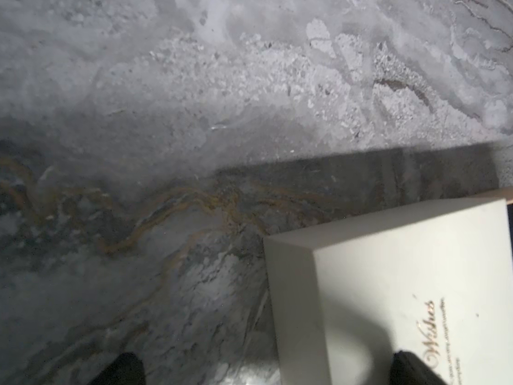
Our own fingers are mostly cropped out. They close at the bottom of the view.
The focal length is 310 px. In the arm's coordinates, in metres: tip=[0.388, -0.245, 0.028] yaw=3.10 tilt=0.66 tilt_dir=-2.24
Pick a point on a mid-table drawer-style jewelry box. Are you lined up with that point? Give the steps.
Mid-table drawer-style jewelry box: pixel (404, 271)
Going straight down, the gripper lands at: (246, 349)
Gap right in the picture ≈ 0.039 m
Gap up in the picture ≈ 0.030 m
Picture right, in the arm's axes = (cos(yaw), sin(yaw)) = (cos(3.10), sin(3.10)) = (-0.999, 0.042)
Picture up, in the arm's axes = (-sin(yaw), cos(yaw)) = (-0.042, -0.999)
Move = gap right × picture right + gap up × picture up = 0.039 × (-0.999, 0.042) + 0.030 × (-0.042, -0.999) = (-0.040, -0.028) m
New position = tip + move = (0.388, -0.245) + (-0.040, -0.028) = (0.348, -0.273) m
Distance to move = √((-0.040)² + (-0.028)²) = 0.049 m
Lined up (within 0.02 m)? 0.049 ≥ 0.02, so no
